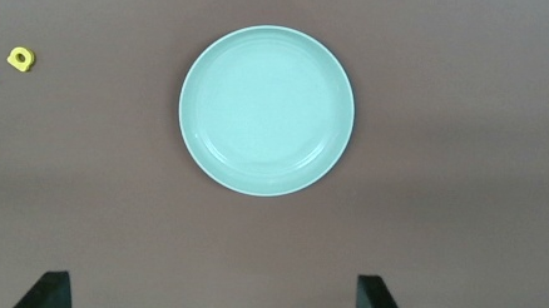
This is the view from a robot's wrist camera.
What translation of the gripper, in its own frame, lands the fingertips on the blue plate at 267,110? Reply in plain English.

In the tool frame, the blue plate at 267,110 is offset from the fingertips by 3.5 centimeters right, 1.1 centimeters up and 41.0 centimeters forward.

